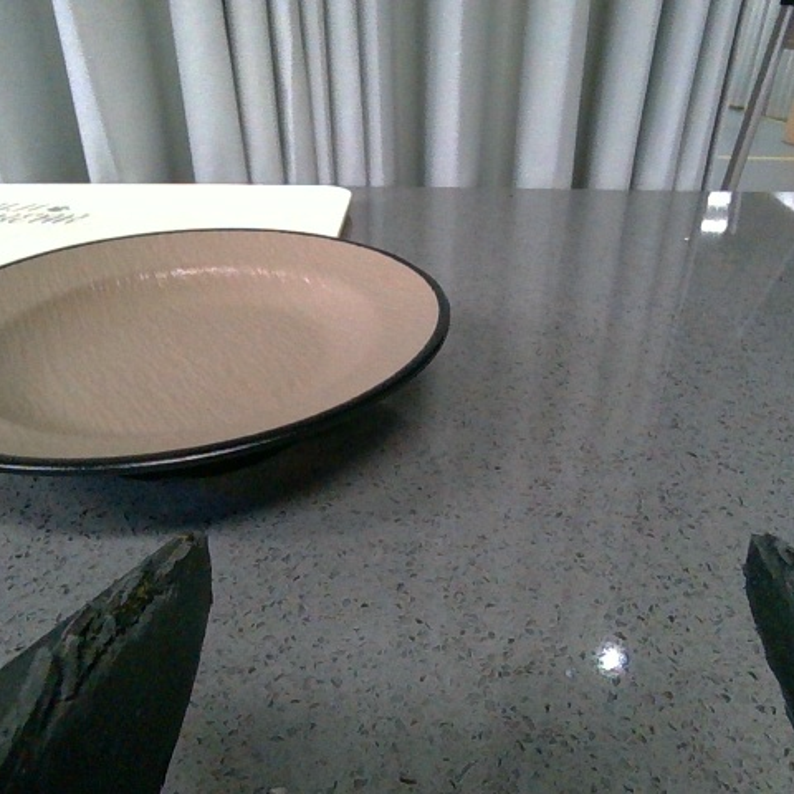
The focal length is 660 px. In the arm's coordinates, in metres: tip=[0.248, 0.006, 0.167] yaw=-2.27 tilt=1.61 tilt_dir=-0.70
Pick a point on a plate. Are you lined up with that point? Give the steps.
Plate: at (139, 354)
Spot straight below the gripper: below the picture
Offset right in the picture ~ -0.135 m
Offset up in the picture ~ 0.199 m
Picture right, in the arm's axes = (cos(yaw), sin(yaw)) = (cos(-2.27), sin(-2.27)) = (-0.644, -0.765)
Picture up, in the arm's axes = (-sin(yaw), cos(yaw)) = (0.765, -0.644)
Move = offset right * picture right + offset up * picture up = -0.135 * (-0.644, -0.765) + 0.199 * (0.765, -0.644) = (0.239, -0.025) m
New position = tip + move = (0.248, 0.006) + (0.239, -0.025) = (0.487, -0.019) m
Distance to move = sqrt(0.239**2 + (-0.025)**2) = 0.240 m
Lined up (within 0.02 m)? 0.240 >= 0.02, so no
